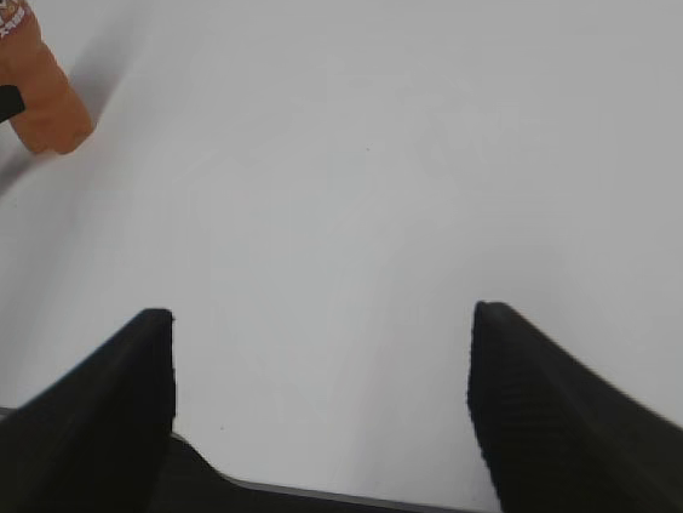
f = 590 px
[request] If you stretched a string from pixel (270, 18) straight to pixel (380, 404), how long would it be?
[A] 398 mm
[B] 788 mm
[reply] [A]
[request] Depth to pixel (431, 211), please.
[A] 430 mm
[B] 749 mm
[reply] [A]
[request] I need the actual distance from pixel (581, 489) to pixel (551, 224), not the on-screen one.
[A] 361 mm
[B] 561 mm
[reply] [A]
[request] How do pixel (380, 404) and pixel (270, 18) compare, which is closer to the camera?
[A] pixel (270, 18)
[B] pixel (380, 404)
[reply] [B]
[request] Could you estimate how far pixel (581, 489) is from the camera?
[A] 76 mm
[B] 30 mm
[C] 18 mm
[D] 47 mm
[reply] [A]
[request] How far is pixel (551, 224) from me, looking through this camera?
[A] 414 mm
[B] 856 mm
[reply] [A]
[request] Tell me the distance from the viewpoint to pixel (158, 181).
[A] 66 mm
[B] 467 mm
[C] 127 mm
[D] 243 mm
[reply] [B]
